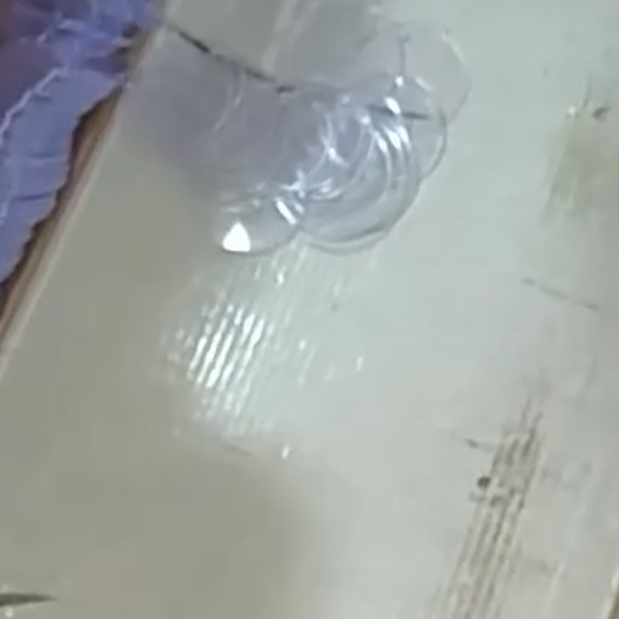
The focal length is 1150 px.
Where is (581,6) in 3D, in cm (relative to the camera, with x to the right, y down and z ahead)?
(10.4, -11.5, 42.6)

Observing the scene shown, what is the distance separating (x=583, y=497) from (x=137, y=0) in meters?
0.233

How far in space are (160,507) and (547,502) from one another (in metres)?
0.133

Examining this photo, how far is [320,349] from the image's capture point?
0.412 metres

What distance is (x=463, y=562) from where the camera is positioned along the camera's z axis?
396mm

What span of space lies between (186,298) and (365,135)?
88mm

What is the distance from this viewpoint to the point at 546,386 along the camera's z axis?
0.402 m

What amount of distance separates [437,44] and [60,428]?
0.195m

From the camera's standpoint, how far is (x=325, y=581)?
0.398 m

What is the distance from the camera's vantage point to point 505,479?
39.9cm

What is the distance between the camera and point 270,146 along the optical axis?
16.49 inches

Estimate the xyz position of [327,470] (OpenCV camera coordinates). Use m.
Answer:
(0.006, 0.055, 0.405)

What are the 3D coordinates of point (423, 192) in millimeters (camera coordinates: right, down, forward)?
(42, -43, 417)

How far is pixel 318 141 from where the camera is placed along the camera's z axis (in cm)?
41.6

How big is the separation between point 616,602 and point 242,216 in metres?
0.183

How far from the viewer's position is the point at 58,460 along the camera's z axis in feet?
1.352

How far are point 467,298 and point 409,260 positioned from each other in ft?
0.082

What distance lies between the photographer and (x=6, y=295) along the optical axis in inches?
16.16
